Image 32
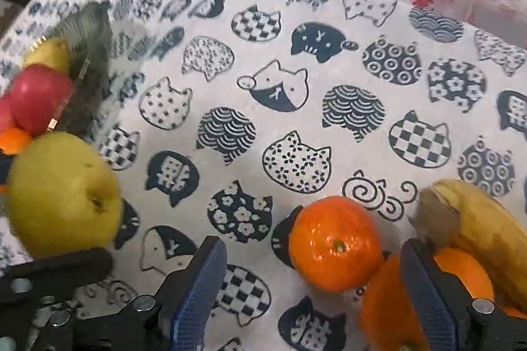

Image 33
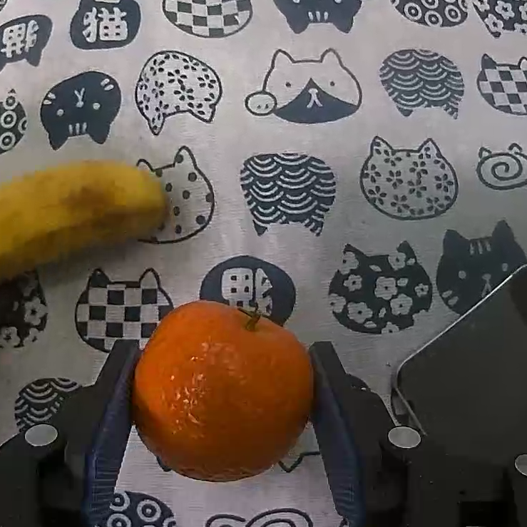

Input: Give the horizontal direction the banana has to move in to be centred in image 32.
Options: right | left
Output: left
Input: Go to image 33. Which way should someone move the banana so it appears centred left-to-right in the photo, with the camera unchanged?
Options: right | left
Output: right
